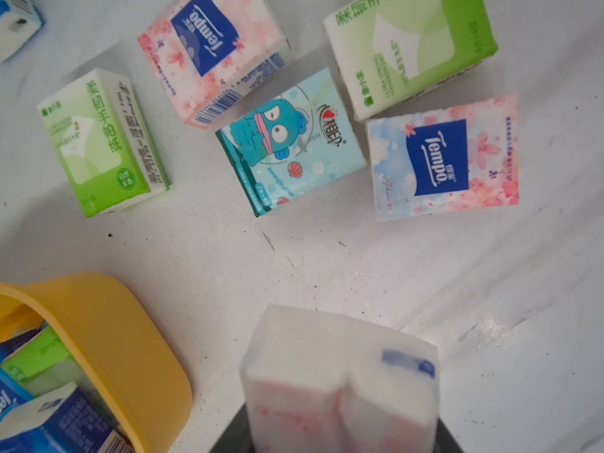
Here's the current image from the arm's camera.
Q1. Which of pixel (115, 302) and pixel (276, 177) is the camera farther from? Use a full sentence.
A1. As for pixel (115, 302) and pixel (276, 177), the farther away is pixel (115, 302).

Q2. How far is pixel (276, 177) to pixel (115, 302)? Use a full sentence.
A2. A string stretched from pixel (276, 177) to pixel (115, 302) would measure 15.0 centimeters.

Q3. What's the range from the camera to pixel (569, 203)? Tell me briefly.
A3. By my estimate, pixel (569, 203) is 15.4 centimeters from the camera.

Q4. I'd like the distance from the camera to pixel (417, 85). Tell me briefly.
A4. The photo places pixel (417, 85) at a depth of 14.4 centimeters.

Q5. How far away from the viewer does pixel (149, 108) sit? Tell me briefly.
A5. The distance between the lens and pixel (149, 108) is 21.8 centimeters.

